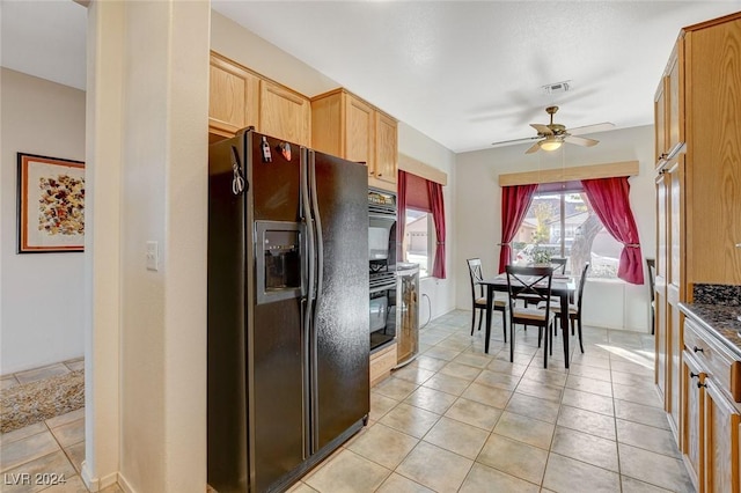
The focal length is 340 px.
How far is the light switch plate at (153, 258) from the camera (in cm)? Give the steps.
Opposite edges: (152, 240), (152, 271)
Real size ≈ 13.0 cm
Size in pixels = 271 - 240 = 31 px
Depth = focal length * real size / size in pixels = 340 * 13.0 / 31 = 142.6 cm
